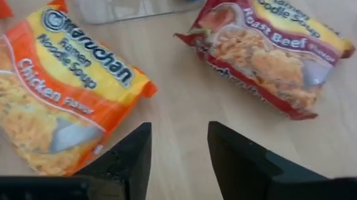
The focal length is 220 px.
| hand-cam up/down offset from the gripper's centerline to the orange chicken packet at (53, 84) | Up 0.3 centimeters |
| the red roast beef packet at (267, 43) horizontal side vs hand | Right |
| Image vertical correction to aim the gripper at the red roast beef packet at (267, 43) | Up |
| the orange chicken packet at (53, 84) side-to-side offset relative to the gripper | Left 8.8 centimeters |
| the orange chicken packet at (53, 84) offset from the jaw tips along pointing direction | 6.1 centimeters |
